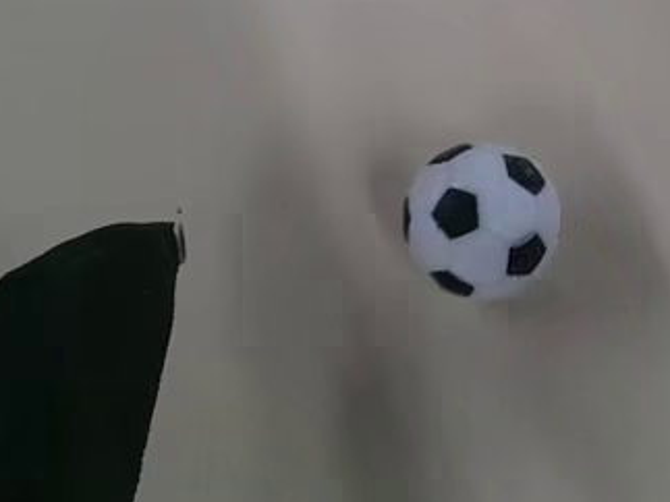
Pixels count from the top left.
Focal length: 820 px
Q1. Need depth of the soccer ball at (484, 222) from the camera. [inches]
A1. Approximately 4.4 in.

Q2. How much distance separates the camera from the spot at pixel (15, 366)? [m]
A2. Approximately 0.069 m.

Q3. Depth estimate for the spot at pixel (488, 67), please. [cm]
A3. Approximately 14.4 cm.

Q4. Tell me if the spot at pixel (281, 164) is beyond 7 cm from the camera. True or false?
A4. True.

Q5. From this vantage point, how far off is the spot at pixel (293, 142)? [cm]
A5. Approximately 14.1 cm.

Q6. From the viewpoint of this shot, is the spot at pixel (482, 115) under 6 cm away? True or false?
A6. False.

